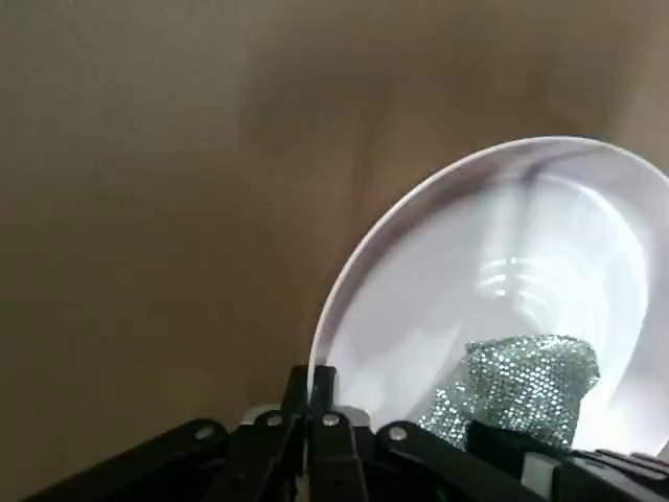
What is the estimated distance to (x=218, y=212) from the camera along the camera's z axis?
14.2cm

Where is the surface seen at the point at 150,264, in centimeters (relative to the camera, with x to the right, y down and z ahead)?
(-6.5, 0.3, 14.2)

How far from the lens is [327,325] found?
15.2cm

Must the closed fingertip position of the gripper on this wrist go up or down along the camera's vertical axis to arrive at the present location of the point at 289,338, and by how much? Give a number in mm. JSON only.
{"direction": "up", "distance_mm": 18}

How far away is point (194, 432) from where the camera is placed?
4.03 inches

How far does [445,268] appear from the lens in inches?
6.35

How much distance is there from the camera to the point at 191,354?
0.505 feet

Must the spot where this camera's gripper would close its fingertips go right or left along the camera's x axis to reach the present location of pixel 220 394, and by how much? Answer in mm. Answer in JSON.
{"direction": "left", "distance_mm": 38}

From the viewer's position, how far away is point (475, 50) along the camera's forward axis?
0.145m

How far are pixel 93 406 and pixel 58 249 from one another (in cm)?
6.1

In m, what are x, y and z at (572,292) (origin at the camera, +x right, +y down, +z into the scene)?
(0.102, 0.015, 0.174)

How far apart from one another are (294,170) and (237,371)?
0.266ft

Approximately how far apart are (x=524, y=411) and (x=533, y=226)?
0.254 ft

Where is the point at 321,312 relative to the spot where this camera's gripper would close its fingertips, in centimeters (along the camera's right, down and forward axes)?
(0.2, -2.9, 0.4)

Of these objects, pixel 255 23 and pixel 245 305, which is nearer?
pixel 255 23

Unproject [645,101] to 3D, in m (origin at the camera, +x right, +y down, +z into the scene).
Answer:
(0.125, -0.063, 0.163)

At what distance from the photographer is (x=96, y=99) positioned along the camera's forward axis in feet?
0.413

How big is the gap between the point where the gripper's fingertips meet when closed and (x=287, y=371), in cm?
1.5

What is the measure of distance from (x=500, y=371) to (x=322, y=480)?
0.374ft

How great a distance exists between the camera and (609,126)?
0.535 ft

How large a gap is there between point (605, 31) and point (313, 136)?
119 millimetres

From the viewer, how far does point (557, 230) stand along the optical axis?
0.166m

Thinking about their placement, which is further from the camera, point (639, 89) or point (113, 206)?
point (639, 89)

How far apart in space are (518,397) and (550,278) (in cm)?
5.2
